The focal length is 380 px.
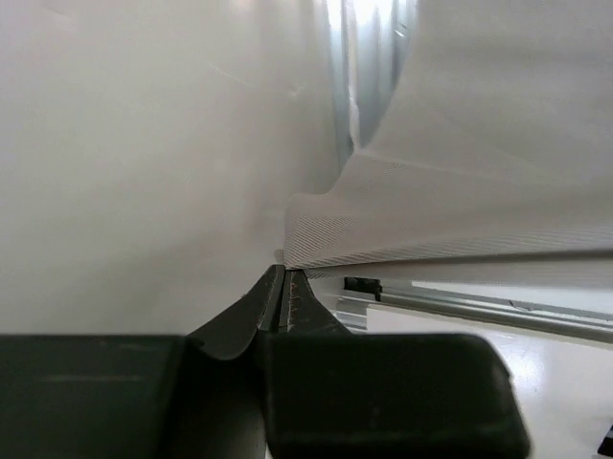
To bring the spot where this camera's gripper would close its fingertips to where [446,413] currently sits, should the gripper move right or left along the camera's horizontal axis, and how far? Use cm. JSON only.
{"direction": "right", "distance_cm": 1.7}

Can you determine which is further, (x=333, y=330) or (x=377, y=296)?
(x=377, y=296)

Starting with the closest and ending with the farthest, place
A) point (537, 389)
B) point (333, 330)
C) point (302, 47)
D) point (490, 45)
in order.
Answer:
point (333, 330)
point (490, 45)
point (302, 47)
point (537, 389)

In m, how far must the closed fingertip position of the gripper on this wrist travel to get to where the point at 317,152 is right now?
0.157

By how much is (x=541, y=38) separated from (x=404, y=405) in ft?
0.735

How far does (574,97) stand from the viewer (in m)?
0.199

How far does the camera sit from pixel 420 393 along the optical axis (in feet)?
0.099

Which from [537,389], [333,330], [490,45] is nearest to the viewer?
[333,330]

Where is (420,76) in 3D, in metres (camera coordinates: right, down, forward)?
(0.070, -0.091, 0.220)

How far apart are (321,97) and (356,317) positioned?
19.0cm

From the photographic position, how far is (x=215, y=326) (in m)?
0.086

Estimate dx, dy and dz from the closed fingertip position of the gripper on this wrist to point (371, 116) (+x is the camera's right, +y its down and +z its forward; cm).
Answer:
(5.4, -9.9, 11.6)

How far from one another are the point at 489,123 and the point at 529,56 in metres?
0.039

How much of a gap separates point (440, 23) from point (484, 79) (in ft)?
0.130

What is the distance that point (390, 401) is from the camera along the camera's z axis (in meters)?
0.030

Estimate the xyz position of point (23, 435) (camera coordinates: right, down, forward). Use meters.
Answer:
(-0.022, 0.016, 0.029)

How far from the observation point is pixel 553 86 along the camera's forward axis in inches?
7.86

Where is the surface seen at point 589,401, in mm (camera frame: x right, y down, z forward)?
(222, 132, 287)

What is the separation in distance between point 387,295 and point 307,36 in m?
0.210

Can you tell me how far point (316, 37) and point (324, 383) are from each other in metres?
0.259

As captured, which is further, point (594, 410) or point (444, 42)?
point (594, 410)

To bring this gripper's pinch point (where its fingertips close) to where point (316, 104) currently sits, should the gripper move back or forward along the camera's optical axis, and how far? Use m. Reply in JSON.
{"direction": "forward", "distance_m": 0.121}

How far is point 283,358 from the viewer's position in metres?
0.032

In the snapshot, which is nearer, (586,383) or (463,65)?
(463,65)

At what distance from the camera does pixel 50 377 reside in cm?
3.1

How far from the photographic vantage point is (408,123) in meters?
0.233

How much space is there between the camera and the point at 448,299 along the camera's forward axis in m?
0.301
